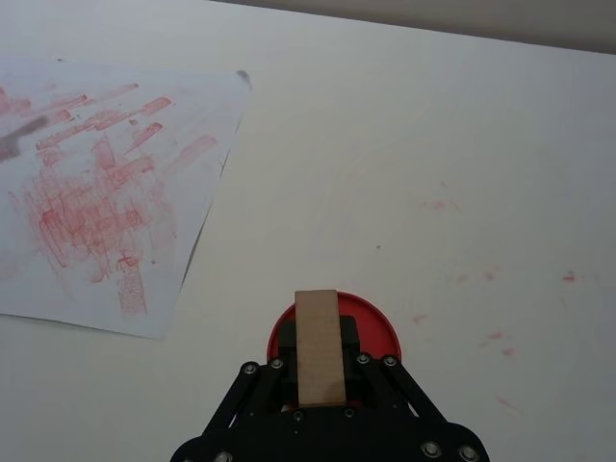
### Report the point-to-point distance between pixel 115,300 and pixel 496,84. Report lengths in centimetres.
Somewhere around 30.4 centimeters.

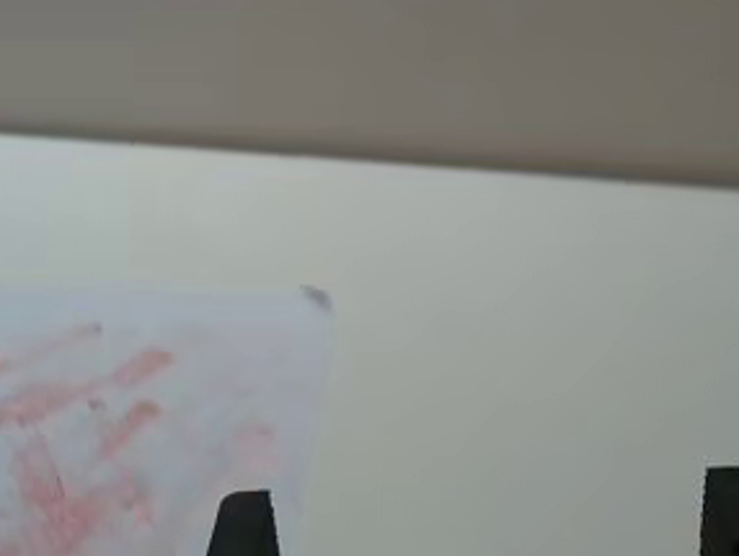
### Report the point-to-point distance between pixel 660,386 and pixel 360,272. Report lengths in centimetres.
Somewhere around 12.8 centimeters.

